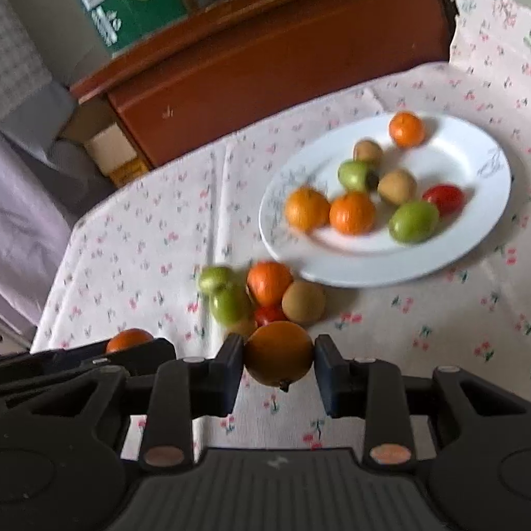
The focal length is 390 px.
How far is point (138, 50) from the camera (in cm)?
37.9
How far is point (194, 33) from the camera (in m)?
0.372
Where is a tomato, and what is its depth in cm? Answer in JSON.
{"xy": [446, 197], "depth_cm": 24.4}
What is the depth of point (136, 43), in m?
0.380
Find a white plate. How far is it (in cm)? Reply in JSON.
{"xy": [458, 153], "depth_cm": 28.9}
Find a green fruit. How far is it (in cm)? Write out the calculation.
Location: (415, 221)
Endpoints: (394, 212), (433, 231)
Apparent size = √((433 − 394)² + (231 − 212)²) = 43 px
Physical size ≈ 2.8 cm
Depth = focal length × physical size / apparent size = 390 × 2.8 / 43 = 25.4 cm
